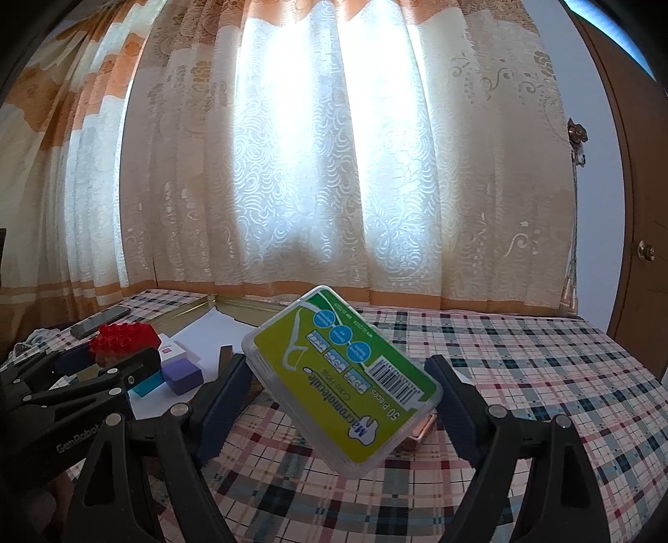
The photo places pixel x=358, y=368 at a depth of 9.5 centimeters.
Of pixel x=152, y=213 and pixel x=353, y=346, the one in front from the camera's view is pixel x=353, y=346.
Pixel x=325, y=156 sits 42.8 centimeters from the camera.
